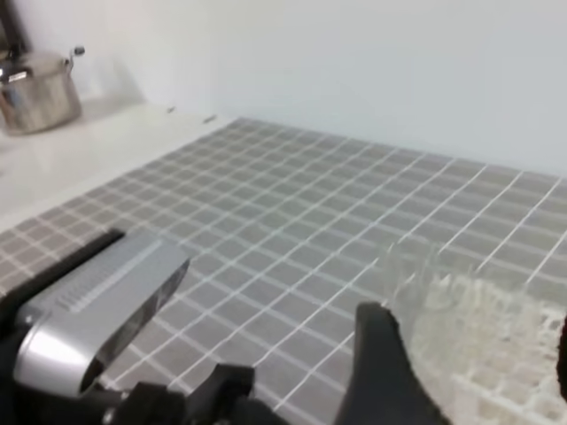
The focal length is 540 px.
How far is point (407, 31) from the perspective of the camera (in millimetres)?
729

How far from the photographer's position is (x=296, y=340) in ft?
1.606

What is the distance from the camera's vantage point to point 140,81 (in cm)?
123.5

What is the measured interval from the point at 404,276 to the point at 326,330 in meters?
0.108

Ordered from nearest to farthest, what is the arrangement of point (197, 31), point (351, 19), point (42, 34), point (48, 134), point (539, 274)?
1. point (539, 274)
2. point (351, 19)
3. point (197, 31)
4. point (48, 134)
5. point (42, 34)

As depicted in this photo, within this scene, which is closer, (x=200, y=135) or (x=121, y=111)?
(x=200, y=135)

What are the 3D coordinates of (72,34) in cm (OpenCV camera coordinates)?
(-49.9, -48.0, 134.5)

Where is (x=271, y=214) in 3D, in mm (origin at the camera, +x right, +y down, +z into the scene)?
(-3, -17, 699)

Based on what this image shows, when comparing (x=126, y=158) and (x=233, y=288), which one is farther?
(x=126, y=158)

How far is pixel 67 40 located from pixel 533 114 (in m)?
1.151

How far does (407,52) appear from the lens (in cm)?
74.5

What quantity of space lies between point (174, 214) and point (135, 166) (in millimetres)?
227

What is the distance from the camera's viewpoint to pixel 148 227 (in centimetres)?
71.6

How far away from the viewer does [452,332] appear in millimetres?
388

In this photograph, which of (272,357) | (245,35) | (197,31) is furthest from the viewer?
(197,31)

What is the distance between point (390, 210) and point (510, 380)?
345mm

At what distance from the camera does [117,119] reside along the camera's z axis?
116.2 centimetres

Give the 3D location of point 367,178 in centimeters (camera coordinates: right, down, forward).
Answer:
(13.0, -6.9, 74.9)

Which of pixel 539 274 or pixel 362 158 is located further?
pixel 362 158

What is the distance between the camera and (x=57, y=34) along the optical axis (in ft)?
4.600

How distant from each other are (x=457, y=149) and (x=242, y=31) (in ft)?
1.405

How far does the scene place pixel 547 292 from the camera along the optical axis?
502mm

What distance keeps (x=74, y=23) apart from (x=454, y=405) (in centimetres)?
128.4
